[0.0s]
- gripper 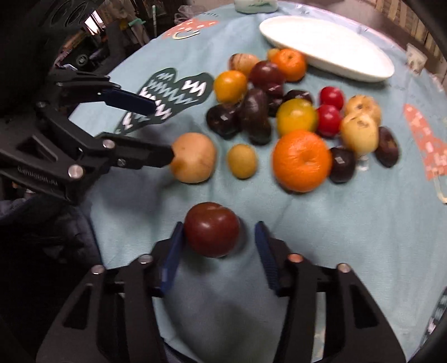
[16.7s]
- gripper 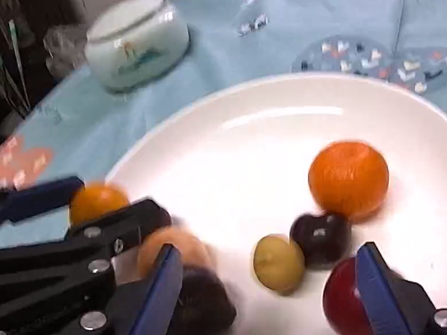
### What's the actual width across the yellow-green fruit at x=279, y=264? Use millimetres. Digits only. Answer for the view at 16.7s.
29

